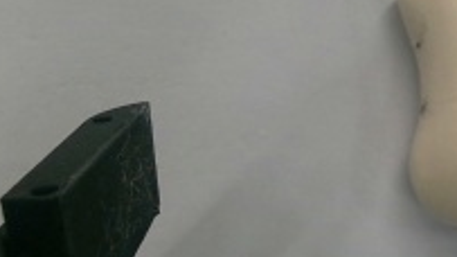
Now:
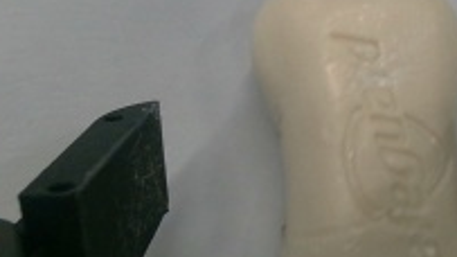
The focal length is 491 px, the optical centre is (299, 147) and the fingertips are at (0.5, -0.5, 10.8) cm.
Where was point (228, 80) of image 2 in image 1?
[369, 18]
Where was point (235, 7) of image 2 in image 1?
out of view
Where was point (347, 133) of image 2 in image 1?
out of view
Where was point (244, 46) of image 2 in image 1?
out of view
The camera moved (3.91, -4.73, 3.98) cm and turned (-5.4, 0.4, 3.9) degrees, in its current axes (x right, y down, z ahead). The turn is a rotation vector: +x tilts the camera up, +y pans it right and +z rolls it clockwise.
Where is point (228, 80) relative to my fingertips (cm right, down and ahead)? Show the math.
Match in image 1: (369, 18)
Lens distortion: small
Without the rotation = (369, 18) rotated by (5.4, -0.4, -3.9) degrees = (357, -37)
Disparity in x = 357 - 228 = 129 px
Pixels from centre = 357 - 299 = 58 px
Depth = (focal length * move right - pixels from centre * move ahead) / disparity = (491 * 3.91 - 58 * 3.98) / 129 = (1919.81 - 230.84) / 129 = 1688.97 / 129 = 13.1 cm
Right of the camera = (x - centre x) * depth / focal length = (228 - 299) * 13.1 / 491 = -1.9 cm
Down from the camera = (y - centre y) * depth / focal length = (80 - 147) * 13.1 / 491 = -1.8 cm
From the fingertips = (right, down, depth) - fingertips = (-1.9, -1.8, 13.1) - (0.5, -0.5, 10.8) = (-2.4, -1.3, 2.3) cm
Between the fingers? no
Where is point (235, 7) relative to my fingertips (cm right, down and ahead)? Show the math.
Match in image 1: out of view, so can't triangulate
Estimated depth ≈ 13.6 cm
Right of the camera = (x - centre x) * depth / focal length = (235 - 299) * 13.6 / 491 = -1.8 cm
Down from the camera = (y - centre y) * depth / focal length = (7 - 147) * 13.6 / 491 = -3.9 cm
From the fingertips = (right, down, depth) - fingertips = (-1.8, -3.9, 13.6) - (0.5, -0.5, 10.8) = (-2.3, -3.4, 2.8) cm
Between the fingers? no
